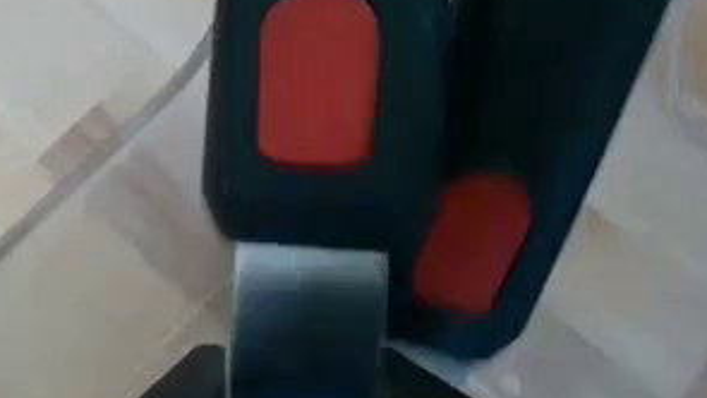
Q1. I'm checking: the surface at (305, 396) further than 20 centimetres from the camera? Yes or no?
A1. no

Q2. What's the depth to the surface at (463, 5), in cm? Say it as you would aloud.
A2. ten centimetres

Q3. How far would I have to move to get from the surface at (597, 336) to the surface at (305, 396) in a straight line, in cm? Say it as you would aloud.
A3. twelve centimetres

